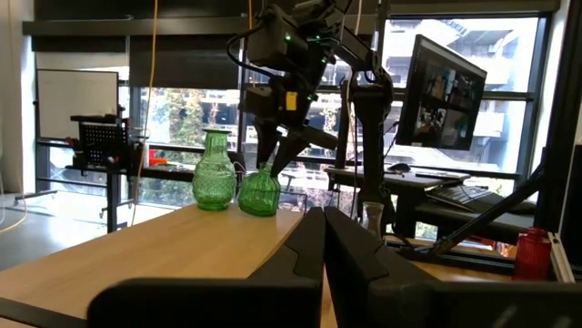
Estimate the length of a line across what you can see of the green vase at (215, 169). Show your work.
Physical span: about 13.2 cm
Edge pixels: (212, 209), (219, 130)
Span in pixels = sqrt((219 - 212)^2 + (209 - 130)^2) = 79 px
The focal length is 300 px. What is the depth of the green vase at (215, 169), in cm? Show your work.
Depth = focal length * physical span / span in pixels = 300 * 13.2 / 79 = 50.1 cm
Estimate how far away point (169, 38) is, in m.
3.362
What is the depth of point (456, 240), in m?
0.679
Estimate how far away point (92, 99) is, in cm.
327.5
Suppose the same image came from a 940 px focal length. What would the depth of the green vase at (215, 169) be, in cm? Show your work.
Depth = focal length * physical span / span in pixels = 940 * 13.2 / 79 = 157.1 cm
